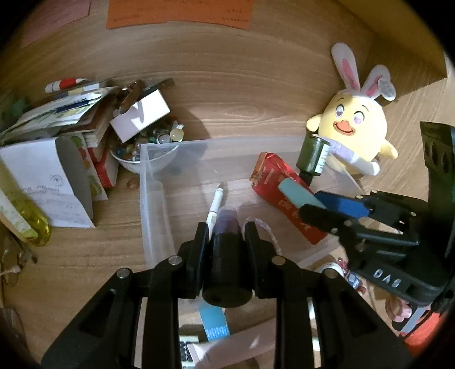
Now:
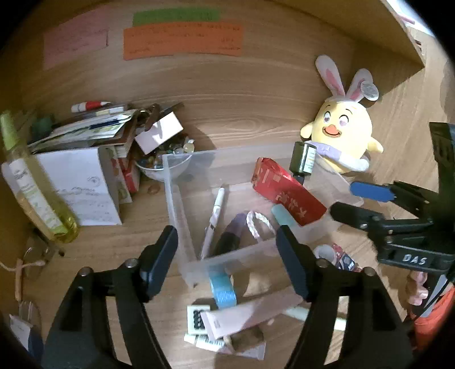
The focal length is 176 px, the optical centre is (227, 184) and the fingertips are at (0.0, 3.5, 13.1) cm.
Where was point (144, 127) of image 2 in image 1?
[120, 109]
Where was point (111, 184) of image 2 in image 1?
[79, 181]
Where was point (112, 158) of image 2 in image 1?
[81, 148]
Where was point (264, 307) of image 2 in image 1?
[259, 336]
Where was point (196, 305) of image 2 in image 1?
[182, 336]
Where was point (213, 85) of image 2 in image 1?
[211, 61]
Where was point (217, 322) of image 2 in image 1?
[207, 355]
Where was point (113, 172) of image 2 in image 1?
[83, 164]
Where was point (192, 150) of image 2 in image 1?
[180, 138]
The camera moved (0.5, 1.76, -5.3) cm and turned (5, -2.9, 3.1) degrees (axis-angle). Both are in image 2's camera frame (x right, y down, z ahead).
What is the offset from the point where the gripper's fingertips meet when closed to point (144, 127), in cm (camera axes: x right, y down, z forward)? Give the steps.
In image 1: (120, 109)
Lens distortion: too large to triangulate
Depth ≈ 21.1 cm
Right of the camera ≈ -11.3 cm
Down from the camera ≈ -7.7 cm
Offset = (right, down, depth) − fingertips = (-11.3, -7.7, 21.1) − (0.0, 3.5, 13.1) = (-11.3, -11.2, 8.0) cm
Would the fingertips close on that exact spot? no
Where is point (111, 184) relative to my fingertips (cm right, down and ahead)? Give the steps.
In image 1: (79, 181)
Lens distortion: noticeable, but triangulation still works here
With the camera's turn undone = (79, 181) rotated by (-5, 2.9, -3.1) degrees = (93, 204)
Parallax in y = 204 − 184 = 20 px
Pixels from centre = 204 − 184 = 20 px
Depth = (focal length × move down − pixels from centre × move ahead) ÷ parallax = (176 × 1.76 − 20 × (-5.3)) ÷ 20 = (309.76 − (-106)) ÷ 20 = 415.76 ÷ 20 = 20.8 cm
Right of the camera ≈ -16.4 cm
Down from the camera ≈ 0.0 cm
Offset = (right, down, depth) − fingertips = (-16.4, 0.0, 20.8) − (0.0, 3.5, 13.1) = (-16.4, -3.5, 7.7) cm
Would the fingertips close on that exact spot? no
